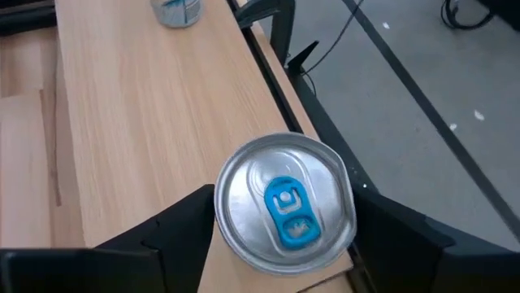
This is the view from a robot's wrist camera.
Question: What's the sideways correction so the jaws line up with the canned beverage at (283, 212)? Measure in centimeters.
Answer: left 0.2 centimetres

